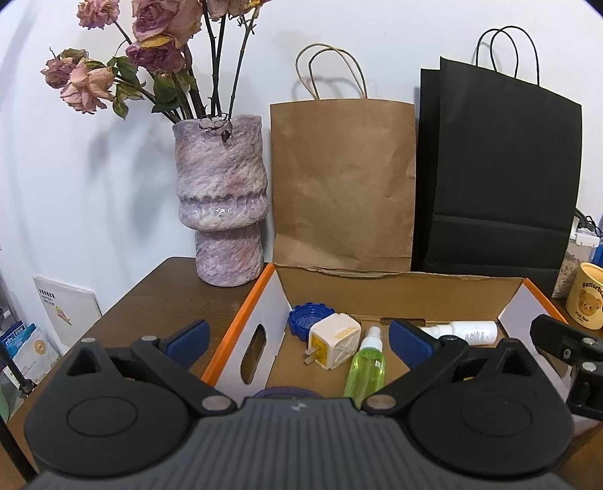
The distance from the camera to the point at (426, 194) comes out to 33.5 centimeters.
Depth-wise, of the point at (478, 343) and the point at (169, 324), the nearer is the point at (478, 343).
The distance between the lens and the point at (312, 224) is 40.1 centimeters.
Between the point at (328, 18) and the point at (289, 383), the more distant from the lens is the point at (328, 18).
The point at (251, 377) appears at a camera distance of 21.9 centimeters.
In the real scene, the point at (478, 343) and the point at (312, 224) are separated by 27.2 centimeters, point to point.
